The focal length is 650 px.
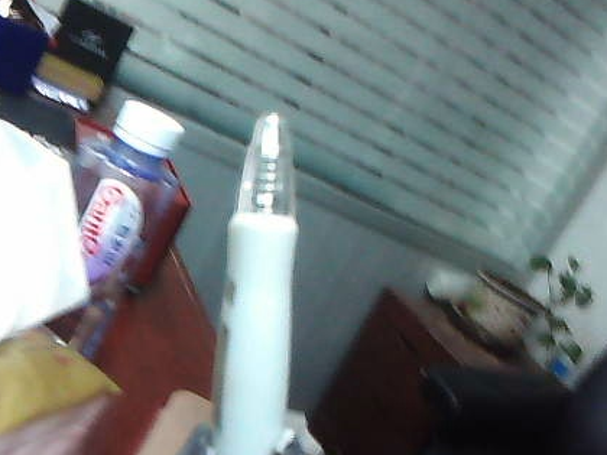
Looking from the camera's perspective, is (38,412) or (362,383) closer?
(38,412)

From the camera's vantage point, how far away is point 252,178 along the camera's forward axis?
10.5 centimetres

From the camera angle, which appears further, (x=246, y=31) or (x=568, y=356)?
(x=568, y=356)

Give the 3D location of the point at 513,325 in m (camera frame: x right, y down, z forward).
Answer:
(0.492, 0.229, 1.556)

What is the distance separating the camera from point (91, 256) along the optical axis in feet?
1.145

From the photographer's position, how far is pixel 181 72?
1.314 m

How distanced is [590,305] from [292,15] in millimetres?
1014

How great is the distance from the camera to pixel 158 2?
1251mm

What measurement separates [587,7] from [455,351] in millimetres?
885

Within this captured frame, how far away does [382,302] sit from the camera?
1633 mm

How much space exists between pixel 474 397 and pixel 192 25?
873 millimetres

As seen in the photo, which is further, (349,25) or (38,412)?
(349,25)

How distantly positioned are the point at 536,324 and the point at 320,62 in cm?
83.7

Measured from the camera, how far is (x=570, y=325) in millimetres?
1680

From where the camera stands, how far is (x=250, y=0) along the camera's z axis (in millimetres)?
1304

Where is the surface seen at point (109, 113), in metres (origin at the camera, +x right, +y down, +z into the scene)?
(-0.360, -0.212, 1.206)

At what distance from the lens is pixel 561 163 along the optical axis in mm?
1728

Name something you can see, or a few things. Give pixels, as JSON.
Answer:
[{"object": "water bottle", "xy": [126, 217]}, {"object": "clear pen", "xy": [257, 319]}]
